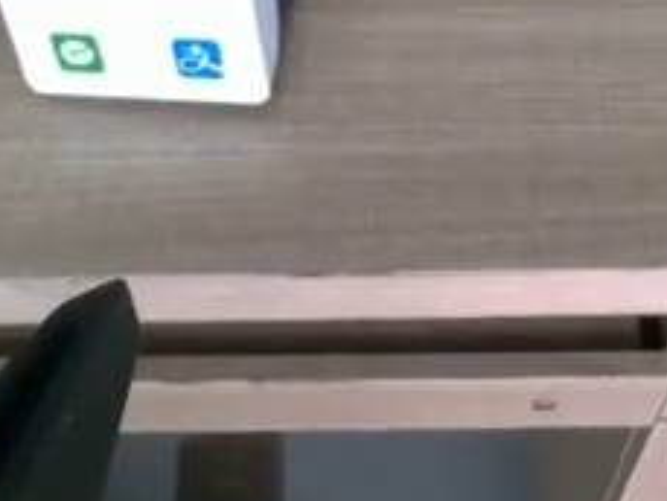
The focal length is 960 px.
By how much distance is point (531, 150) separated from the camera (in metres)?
0.37

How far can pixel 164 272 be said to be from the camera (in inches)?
13.49

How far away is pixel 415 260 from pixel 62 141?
143 mm

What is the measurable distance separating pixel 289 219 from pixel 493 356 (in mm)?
135

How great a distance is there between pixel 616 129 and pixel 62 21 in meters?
0.21

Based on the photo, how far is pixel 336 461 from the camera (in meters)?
1.03

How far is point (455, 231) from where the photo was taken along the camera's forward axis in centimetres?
34.7

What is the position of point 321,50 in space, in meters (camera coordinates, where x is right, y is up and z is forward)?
(-0.003, 0.080, 0.399)

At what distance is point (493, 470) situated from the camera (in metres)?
1.03

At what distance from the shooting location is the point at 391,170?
363 millimetres

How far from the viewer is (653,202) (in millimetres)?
350

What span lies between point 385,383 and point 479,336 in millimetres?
49

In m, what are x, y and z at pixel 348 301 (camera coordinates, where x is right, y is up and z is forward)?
(0.006, -0.019, 0.354)

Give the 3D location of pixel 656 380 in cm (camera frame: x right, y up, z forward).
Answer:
(15.9, -6.3, 44.9)

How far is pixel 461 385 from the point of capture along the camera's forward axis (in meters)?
0.44

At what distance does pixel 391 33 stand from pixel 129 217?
0.13 m

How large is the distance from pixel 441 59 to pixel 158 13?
0.370ft

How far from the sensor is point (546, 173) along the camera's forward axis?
1.179 feet
